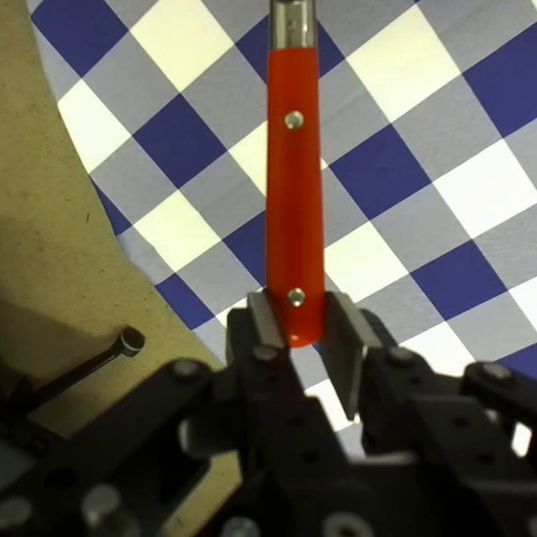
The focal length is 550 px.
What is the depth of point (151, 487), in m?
0.10
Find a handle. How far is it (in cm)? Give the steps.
Location: (294, 179)
Edges: (294, 46), (294, 346)
Size in pixels = 346 - 46 = 300 px
Physical size ~ 9.0 cm
Distance = focal length * physical size / size in pixels = 550 * 9.0 / 300 = 16.5 cm
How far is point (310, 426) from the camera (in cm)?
9.6
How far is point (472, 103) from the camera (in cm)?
29.1
